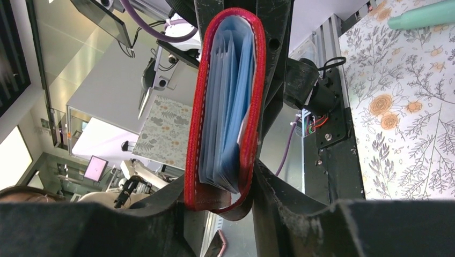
Q1. how much left or right till im lined up with the teal pen
I need it in m. Format: JSON Use signs: + is left.
A1. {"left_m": -0.314}

Q2. tool tip to the wallet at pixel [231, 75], distance please
I need it in m. Format: JSON
A2. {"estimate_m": 0.070}

Q3. What is the depth value of the teal pen? I need it in m. Format: JSON
A3. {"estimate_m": 0.354}

